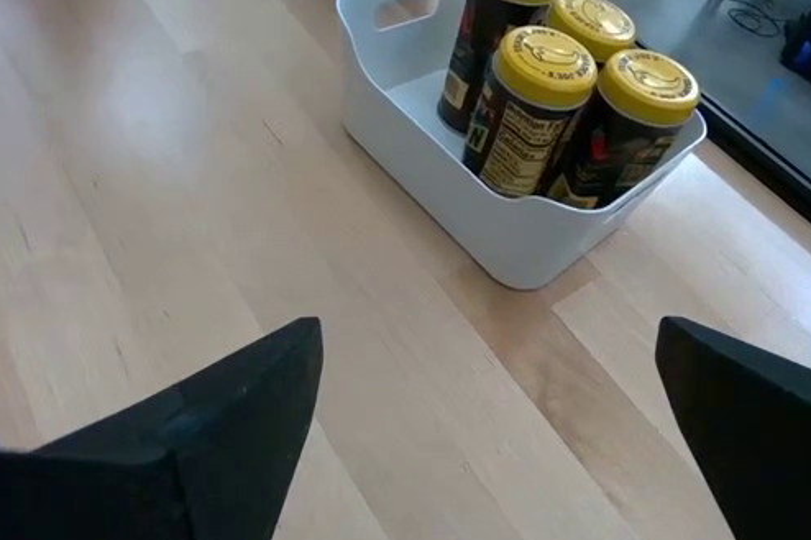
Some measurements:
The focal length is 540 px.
Measured from the gripper's fingertips, the farther of the white plastic tray at pixel (527, 233) and the lid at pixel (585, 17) is the lid.
The sideways direction that takes the gripper away from the yellow-lidded round spice jar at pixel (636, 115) is left.
The vertical direction in the picture that takes the white plastic tray at pixel (527, 233) to the yellow-lidded round spice jar is up.
